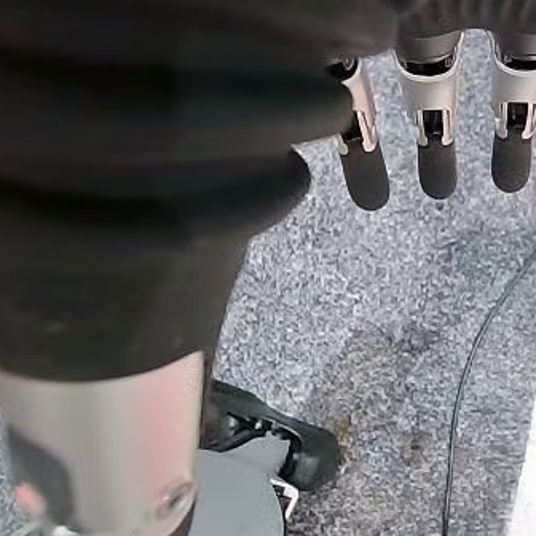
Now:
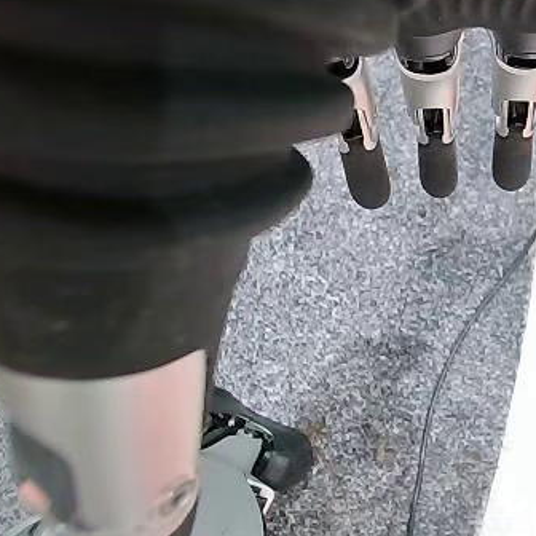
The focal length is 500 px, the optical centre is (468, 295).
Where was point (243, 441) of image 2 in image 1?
[270, 442]
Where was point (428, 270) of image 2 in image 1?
[448, 264]
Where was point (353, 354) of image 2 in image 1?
[376, 352]
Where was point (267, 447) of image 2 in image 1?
[295, 448]
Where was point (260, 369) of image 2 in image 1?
[284, 370]
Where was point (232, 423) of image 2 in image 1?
[258, 425]
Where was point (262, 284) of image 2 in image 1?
[281, 284]
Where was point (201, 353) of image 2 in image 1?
on the gripper
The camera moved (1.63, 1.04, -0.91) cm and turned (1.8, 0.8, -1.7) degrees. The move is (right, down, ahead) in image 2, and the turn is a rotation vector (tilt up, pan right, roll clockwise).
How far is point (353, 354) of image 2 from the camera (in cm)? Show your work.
Same point in image 1: (376, 352)
Lens distortion: small
With the camera's turn undone = (376, 352) rotated by (-1.8, -0.8, 1.7) degrees = (366, 365)
Shift in x = 366 − 353 = 13 px
Pixels from centre = 366 − 468 = -102 px
Depth = (focal length × move right − pixels from centre × move ahead) / shift = (500 × 1.63 − (-102) × (-0.91)) / 13 = (815 − 92.82) / 13 = 722.18 / 13 = 55.6 cm
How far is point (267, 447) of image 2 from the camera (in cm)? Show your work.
Same point in image 1: (295, 448)
Lens distortion: small
With the camera's turn undone = (295, 448) rotated by (-1.8, -0.8, 1.7) degrees = (281, 461)
Shift in x = 281 − 267 = 14 px
Pixels from centre = 281 − 468 = -187 px
Depth = (focal length × move right − pixels from centre × move ahead) / shift = (500 × 1.63 − (-187) × (-0.91)) / 14 = (815 − 170.17) / 14 = 644.83 / 14 = 46.1 cm
